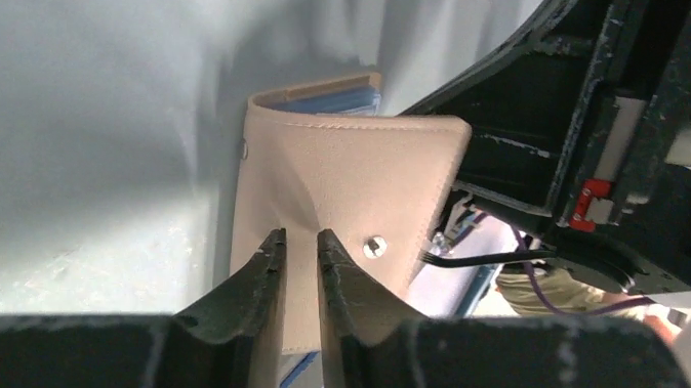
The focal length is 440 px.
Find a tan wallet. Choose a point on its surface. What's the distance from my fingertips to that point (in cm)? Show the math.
Where the fingertips would meet: at (301, 240), depth ~ 14.9 cm
Tan wallet: at (349, 173), depth ~ 13.5 cm
Forward = object depth - fingertip depth = 13.5 - 14.9 = -1.4 cm
Right of the fingertips ~ 1.5 cm
Down from the fingertips ~ -2.2 cm
Total distance = sqrt(forward**2 + right**2 + down**2) = sqrt((-1.4)**2 + 1.5**2 + (-2.2)**2) = 3.0 cm
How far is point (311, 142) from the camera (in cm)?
12.9
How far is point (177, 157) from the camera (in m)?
0.13
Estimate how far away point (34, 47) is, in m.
0.09
